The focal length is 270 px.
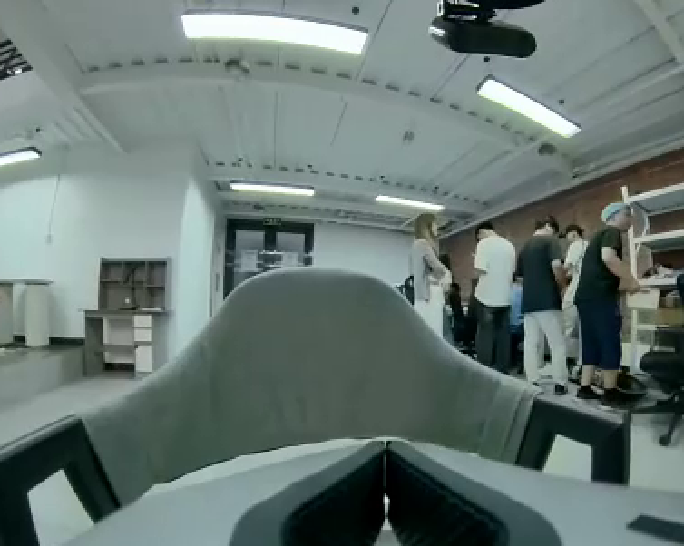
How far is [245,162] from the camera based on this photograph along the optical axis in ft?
12.883

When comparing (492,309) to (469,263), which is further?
(469,263)

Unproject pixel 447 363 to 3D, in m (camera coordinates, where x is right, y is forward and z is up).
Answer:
(0.142, 0.338, -0.123)

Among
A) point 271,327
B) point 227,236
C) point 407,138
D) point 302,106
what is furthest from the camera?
point 227,236

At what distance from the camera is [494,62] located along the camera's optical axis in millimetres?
1855

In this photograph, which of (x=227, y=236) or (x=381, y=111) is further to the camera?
(x=227, y=236)

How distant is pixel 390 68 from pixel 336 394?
2722 millimetres

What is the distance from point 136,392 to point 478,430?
0.402m

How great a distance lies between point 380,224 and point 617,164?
3.838 meters

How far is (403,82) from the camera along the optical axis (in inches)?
90.89

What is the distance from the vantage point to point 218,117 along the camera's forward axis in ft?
9.430

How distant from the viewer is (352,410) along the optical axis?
1.178 feet

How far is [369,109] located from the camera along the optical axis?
2.756 m

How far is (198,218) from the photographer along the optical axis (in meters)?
3.630

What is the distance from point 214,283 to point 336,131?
3026 mm

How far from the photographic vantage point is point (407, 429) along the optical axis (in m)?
0.337

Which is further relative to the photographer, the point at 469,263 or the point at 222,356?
the point at 469,263

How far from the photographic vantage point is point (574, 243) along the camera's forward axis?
237.9 cm

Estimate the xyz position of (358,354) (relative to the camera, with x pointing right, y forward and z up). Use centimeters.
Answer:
(2.3, 38.5, -11.9)

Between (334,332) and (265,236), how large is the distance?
14.923 ft

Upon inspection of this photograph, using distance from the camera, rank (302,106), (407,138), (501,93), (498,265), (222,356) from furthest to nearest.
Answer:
(407,138) > (302,106) > (498,265) > (501,93) > (222,356)

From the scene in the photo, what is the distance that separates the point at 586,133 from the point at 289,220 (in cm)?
451.4

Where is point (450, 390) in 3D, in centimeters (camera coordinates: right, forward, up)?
(14.4, 32.2, -15.7)
